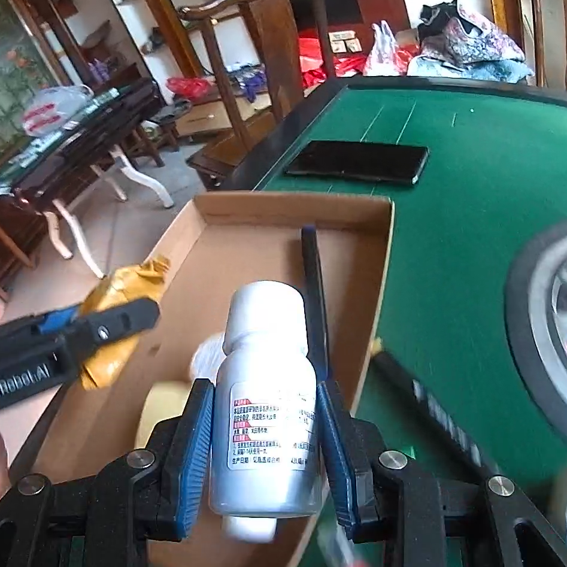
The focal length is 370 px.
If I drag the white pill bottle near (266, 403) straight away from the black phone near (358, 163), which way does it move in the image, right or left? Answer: Left.
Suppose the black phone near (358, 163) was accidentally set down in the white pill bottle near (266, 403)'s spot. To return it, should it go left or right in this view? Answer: Right.
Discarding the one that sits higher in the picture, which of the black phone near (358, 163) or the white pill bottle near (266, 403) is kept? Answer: The white pill bottle.
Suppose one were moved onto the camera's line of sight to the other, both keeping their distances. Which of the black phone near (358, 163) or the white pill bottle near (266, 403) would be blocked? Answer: The black phone.
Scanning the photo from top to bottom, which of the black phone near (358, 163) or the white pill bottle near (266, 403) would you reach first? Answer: The black phone.
